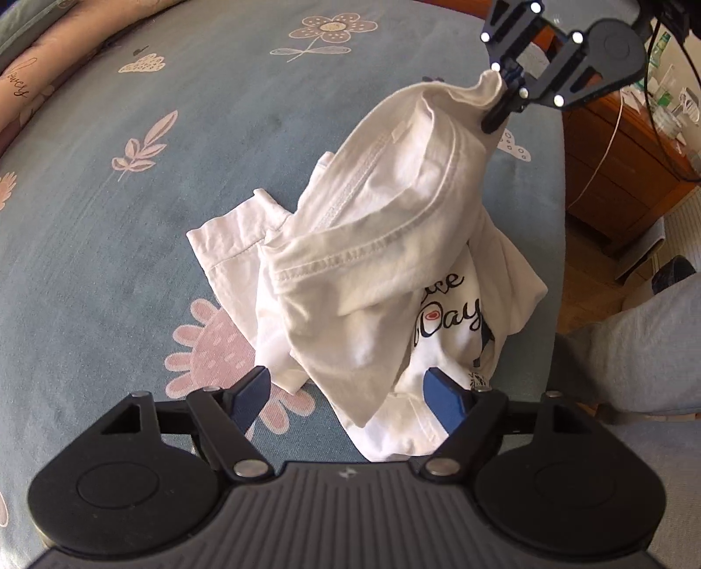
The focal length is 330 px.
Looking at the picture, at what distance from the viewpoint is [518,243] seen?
27.9cm

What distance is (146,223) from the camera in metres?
0.281

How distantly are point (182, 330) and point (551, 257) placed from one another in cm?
34.4

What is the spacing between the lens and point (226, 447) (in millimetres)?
66

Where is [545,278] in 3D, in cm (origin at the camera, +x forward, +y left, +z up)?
(26.8, -18.7, 1.7)

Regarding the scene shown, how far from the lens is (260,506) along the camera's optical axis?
0.159ft

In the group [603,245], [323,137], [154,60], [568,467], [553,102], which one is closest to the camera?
[568,467]

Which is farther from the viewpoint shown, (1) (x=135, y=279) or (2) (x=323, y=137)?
(2) (x=323, y=137)

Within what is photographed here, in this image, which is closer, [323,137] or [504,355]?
[504,355]

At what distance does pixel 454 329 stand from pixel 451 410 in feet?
0.274

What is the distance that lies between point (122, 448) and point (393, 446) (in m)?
0.158

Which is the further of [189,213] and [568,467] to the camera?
[189,213]

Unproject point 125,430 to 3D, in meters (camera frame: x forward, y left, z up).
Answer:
(0.072, 0.063, -0.038)

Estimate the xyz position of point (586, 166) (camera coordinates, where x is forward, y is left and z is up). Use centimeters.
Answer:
(60.4, -59.6, 32.2)

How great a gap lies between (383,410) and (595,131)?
76.9cm

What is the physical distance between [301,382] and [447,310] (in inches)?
4.25

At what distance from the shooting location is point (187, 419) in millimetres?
84

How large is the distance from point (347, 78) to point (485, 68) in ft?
0.861

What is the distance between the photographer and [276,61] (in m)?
0.394

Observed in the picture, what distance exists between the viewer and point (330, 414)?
0.704 feet

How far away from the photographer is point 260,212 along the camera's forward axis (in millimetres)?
283

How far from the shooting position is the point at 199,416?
0.259 ft

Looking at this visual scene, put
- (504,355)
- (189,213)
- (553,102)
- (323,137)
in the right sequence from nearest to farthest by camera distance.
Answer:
(553,102)
(504,355)
(189,213)
(323,137)
